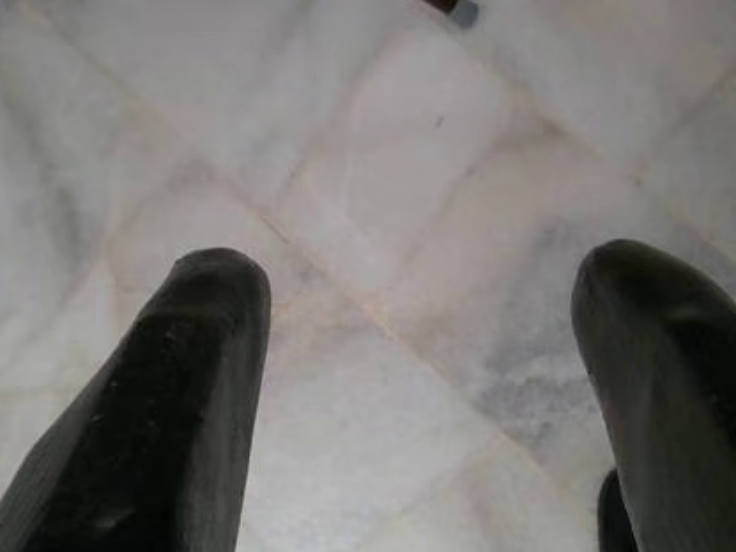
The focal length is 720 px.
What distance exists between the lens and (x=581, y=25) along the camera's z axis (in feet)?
2.23

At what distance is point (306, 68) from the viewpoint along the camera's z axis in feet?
2.41

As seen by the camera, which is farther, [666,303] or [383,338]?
[383,338]

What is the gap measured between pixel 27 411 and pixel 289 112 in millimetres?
414

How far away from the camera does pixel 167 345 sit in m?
0.07

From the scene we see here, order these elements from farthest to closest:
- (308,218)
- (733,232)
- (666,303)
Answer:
(308,218) → (733,232) → (666,303)

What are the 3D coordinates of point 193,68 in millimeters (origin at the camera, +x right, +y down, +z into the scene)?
(-188, -223, 770)

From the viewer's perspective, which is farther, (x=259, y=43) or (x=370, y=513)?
(x=259, y=43)

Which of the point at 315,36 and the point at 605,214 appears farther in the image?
the point at 315,36

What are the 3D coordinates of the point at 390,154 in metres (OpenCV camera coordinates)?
(0.021, -0.117, 0.700)

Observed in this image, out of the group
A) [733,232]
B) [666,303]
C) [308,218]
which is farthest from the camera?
[308,218]

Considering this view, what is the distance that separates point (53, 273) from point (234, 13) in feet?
1.11

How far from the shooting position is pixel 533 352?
0.65m

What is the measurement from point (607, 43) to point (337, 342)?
38.3 cm

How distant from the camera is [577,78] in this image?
2.208 feet

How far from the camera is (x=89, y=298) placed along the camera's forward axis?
2.484 ft

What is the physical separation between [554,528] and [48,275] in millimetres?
567

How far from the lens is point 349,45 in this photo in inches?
28.67

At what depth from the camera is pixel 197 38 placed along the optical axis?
77.6cm

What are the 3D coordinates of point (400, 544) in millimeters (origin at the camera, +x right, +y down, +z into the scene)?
(29, 238, 648)

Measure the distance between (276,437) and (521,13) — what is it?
1.550 ft

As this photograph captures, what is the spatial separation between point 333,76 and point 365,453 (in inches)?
14.58

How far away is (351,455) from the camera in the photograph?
66.8 cm
